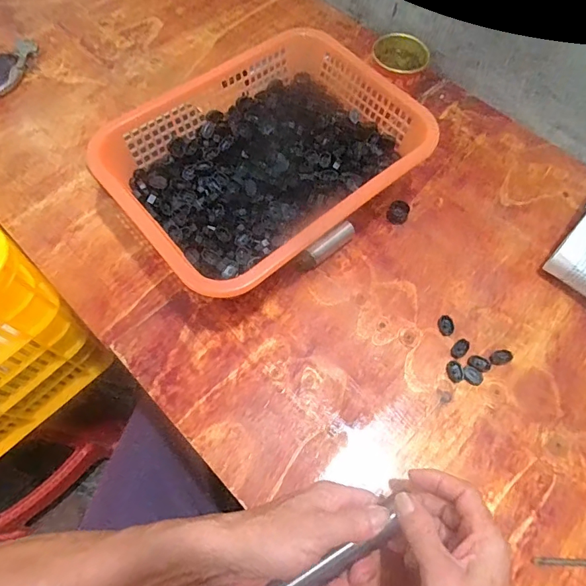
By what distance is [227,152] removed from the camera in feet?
1.720

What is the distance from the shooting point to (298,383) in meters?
0.446

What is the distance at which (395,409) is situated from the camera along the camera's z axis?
436mm

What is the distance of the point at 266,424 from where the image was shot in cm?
42.6

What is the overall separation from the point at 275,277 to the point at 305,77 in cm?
28.5

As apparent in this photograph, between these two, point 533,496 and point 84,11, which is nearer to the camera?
point 533,496

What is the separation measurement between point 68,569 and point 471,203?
1.819 ft

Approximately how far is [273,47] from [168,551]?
1.798 feet

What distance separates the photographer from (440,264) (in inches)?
20.11

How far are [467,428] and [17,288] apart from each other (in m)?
0.482

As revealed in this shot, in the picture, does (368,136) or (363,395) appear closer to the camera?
(363,395)

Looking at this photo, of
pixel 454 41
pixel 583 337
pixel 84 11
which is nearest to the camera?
pixel 583 337

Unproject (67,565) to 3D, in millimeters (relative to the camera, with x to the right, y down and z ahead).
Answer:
(-161, 194, 306)

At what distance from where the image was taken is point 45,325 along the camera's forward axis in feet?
1.683

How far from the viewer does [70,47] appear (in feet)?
2.120

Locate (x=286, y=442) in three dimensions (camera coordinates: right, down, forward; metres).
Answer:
(-0.006, 0.146, 0.420)

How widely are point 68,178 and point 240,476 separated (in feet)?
1.376

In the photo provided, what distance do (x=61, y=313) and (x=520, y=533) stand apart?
0.543 metres

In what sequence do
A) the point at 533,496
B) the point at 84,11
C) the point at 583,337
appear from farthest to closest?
the point at 84,11, the point at 583,337, the point at 533,496

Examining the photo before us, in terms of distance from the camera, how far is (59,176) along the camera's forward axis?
0.544 m

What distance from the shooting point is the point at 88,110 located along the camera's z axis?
59.0cm

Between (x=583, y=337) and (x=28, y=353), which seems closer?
(x=583, y=337)

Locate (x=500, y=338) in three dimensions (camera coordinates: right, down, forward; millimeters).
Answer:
(226, 50, 468)
